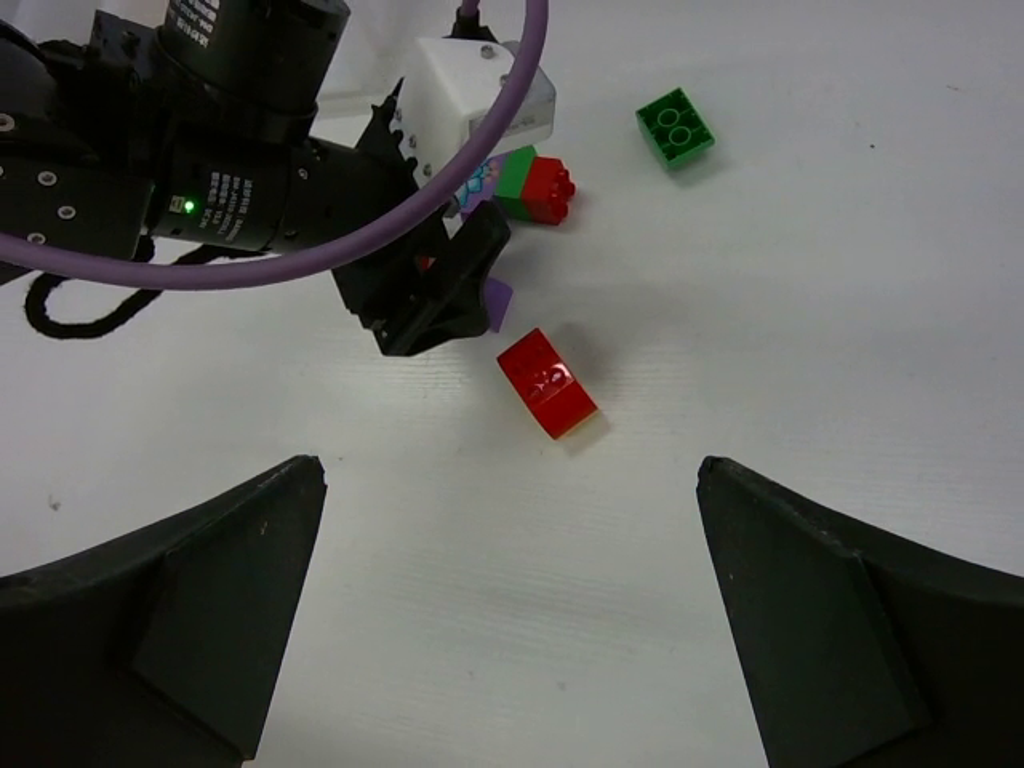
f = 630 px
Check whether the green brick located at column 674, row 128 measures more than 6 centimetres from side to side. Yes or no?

No.

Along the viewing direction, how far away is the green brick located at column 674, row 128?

The green brick located at column 674, row 128 sits 39.0 centimetres from the camera.

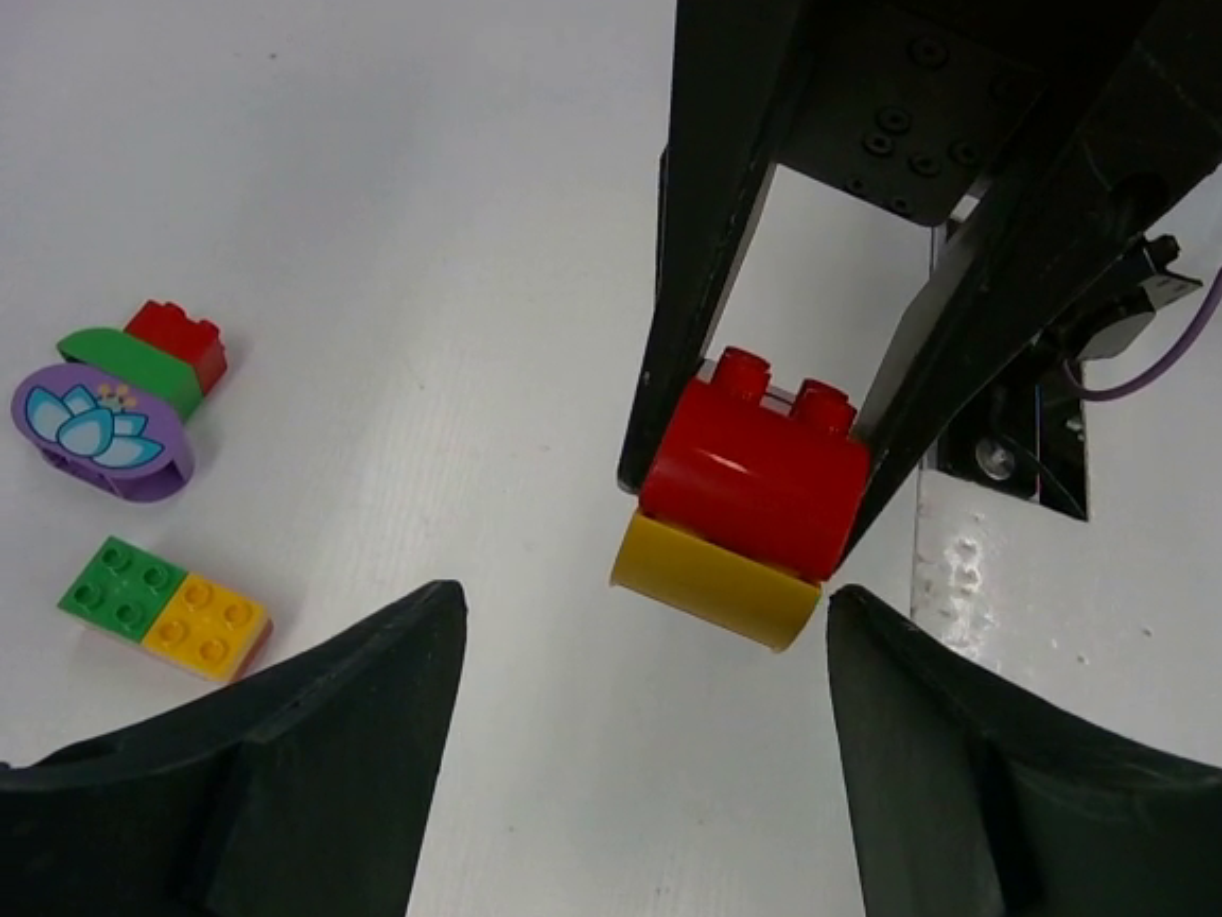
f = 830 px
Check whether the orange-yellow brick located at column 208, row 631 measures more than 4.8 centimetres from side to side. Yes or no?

No.

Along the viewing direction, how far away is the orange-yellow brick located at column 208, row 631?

The orange-yellow brick located at column 208, row 631 sits 31.3 centimetres from the camera.

